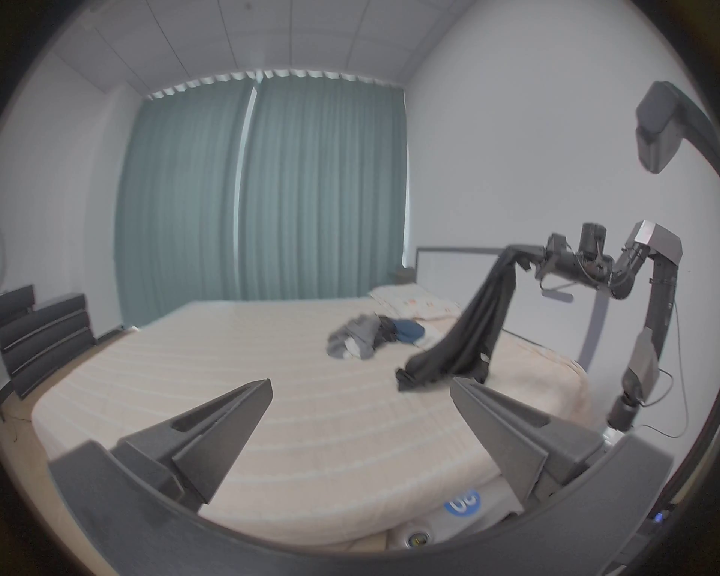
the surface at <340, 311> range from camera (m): 1.30
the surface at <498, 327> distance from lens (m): 0.38
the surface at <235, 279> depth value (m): 1.66
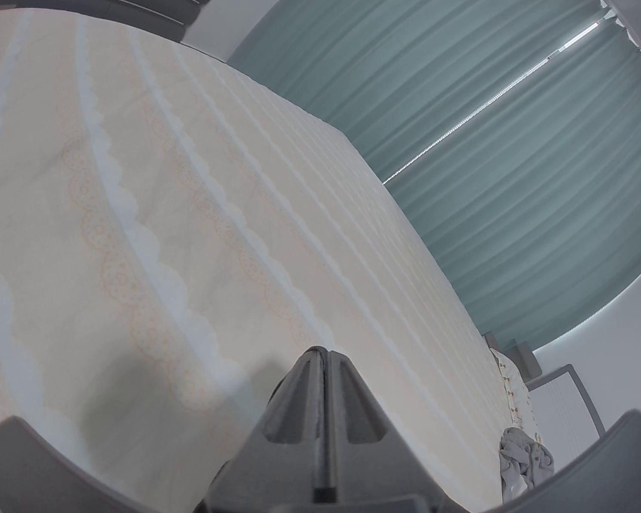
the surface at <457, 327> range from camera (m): 0.61
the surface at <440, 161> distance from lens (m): 1.14
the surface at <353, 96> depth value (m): 1.19
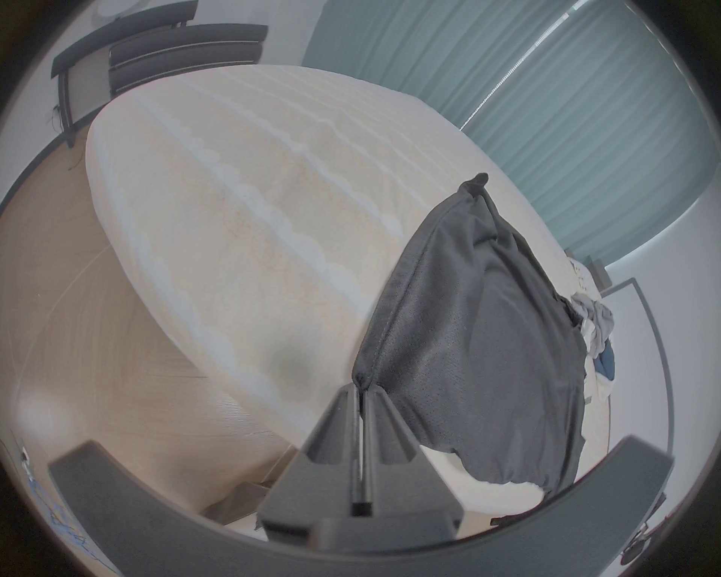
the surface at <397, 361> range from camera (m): 0.11
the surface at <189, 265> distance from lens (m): 0.08
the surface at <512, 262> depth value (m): 0.22
